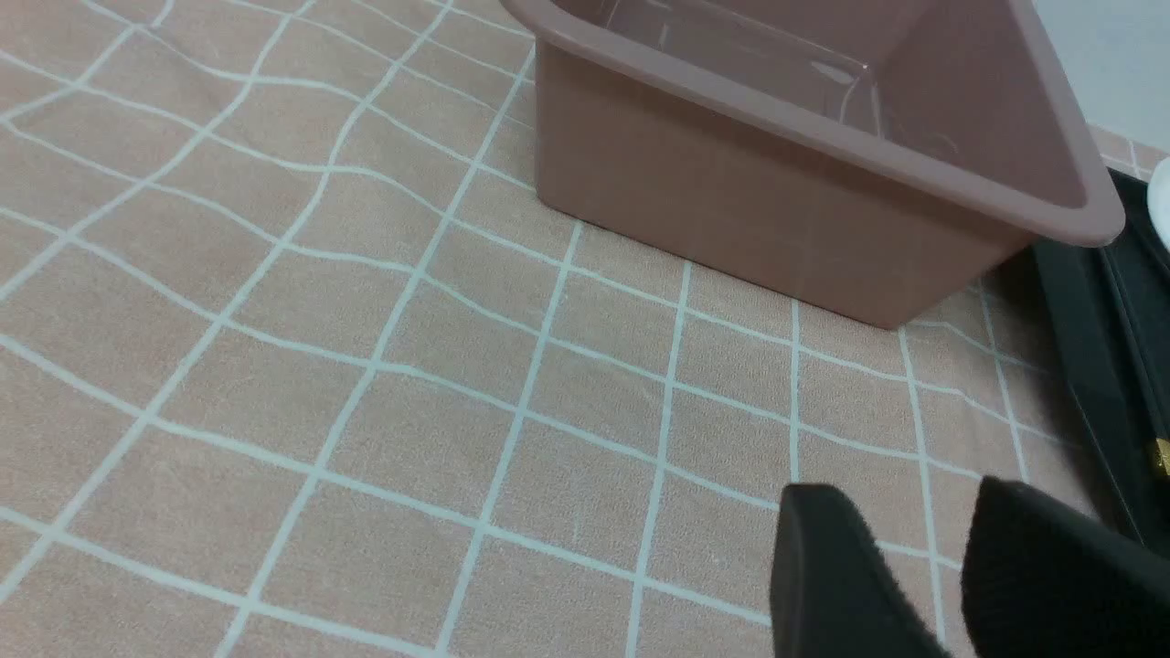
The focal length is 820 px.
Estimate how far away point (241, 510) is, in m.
0.216
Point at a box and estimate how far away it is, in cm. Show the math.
Location: (731, 210)
Edges: (535, 164), (1103, 164)
Size in pixels = 1103 − 535 = 568 px
Actual size ≈ 21.1 cm
Distance from the camera = focal length × actual size ÷ size in pixels = 820 × 21.1 ÷ 568 = 30.5 cm
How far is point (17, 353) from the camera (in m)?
0.224
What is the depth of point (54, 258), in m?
0.248
